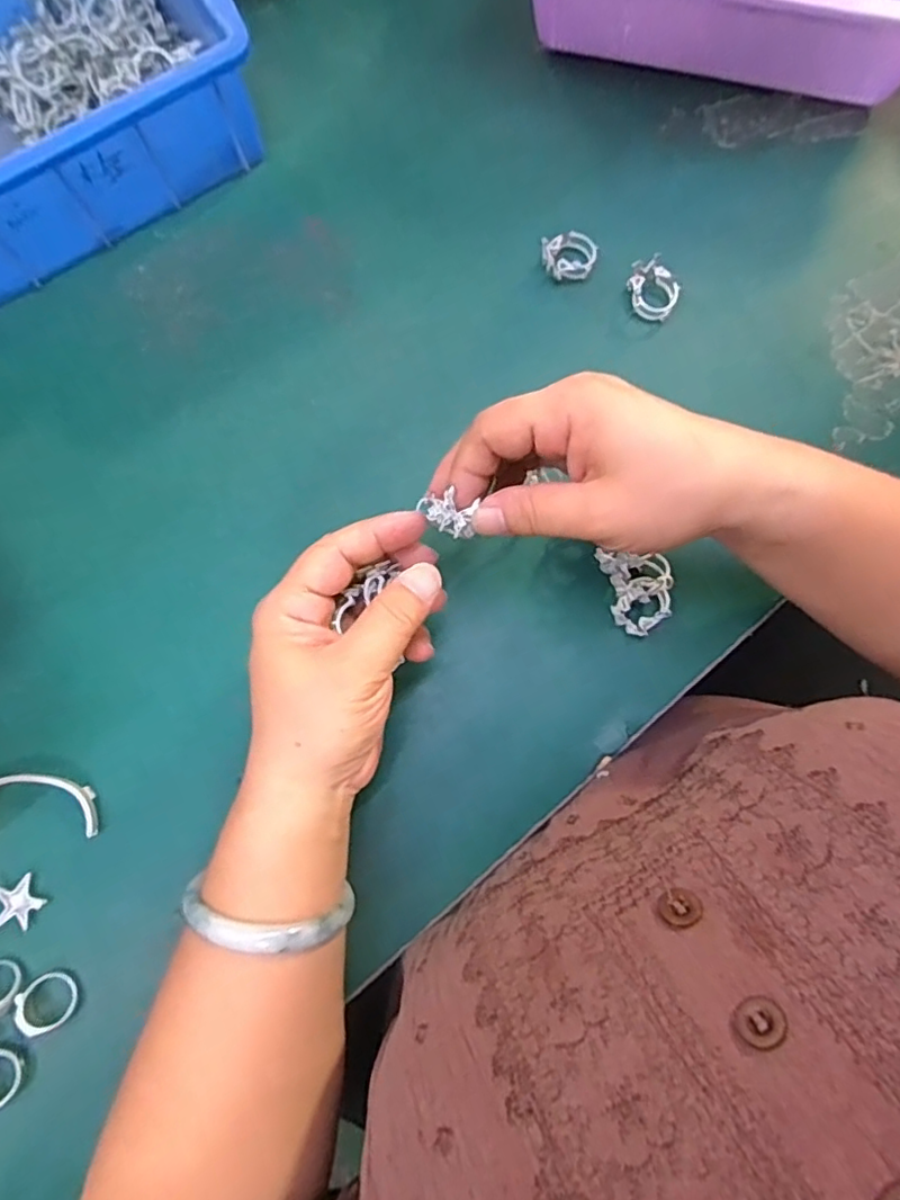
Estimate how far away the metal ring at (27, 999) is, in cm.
30.1
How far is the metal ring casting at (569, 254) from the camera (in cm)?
38.0
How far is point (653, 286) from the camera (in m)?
0.366
